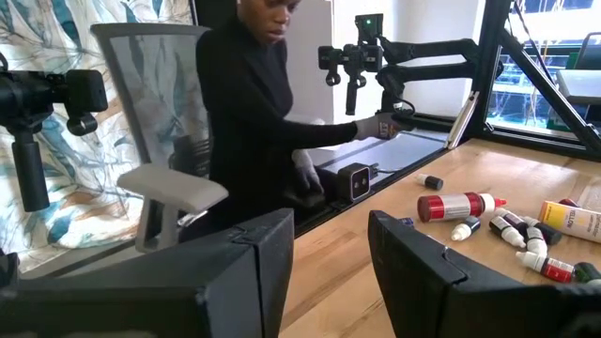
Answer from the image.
The approach-axis offset between the TCP and the red bottle seen at column 447, row 207 is two hundred fifty-nine millimetres.
To line the gripper up with the red bottle seen at column 447, row 207, it needs to move one hundred seventy-three millimetres to the right.
